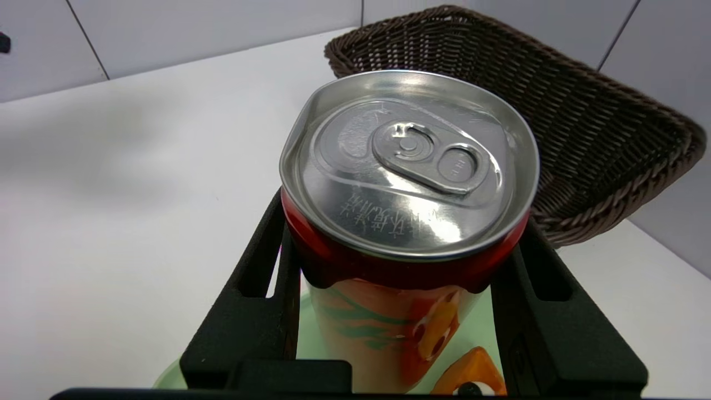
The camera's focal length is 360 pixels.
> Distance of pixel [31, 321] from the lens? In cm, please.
I'd estimate 26 centimeters.
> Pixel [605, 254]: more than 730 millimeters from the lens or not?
No.
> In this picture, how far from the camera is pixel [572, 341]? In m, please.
Pixel [572, 341] sits about 0.07 meters away.
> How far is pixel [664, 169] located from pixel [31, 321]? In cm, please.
It's about 46 centimeters.
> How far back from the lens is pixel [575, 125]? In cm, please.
Its depth is about 35 centimeters.
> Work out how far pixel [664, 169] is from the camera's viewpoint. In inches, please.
About 10 inches.
